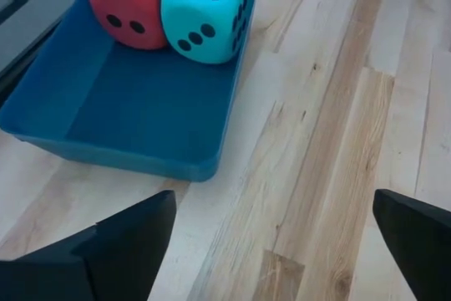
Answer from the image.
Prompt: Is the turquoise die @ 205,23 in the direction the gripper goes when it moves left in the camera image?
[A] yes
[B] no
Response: [A]

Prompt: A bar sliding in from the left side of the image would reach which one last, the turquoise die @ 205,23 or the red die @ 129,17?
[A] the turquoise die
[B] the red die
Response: [A]

